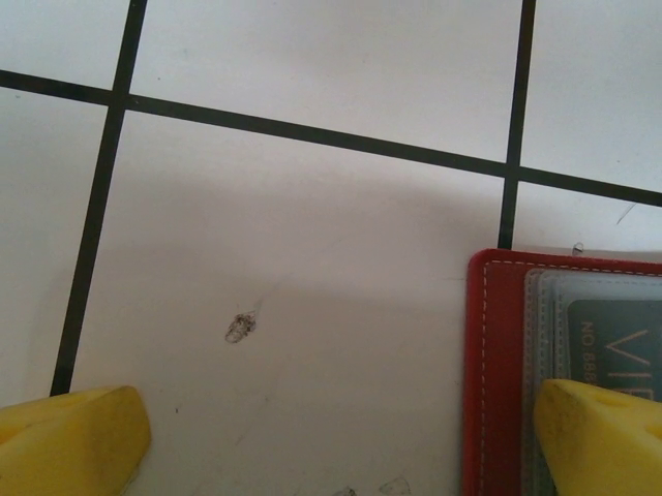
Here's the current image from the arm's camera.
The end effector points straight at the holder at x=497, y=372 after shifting 3.9 cm to the right and 0.3 cm up.
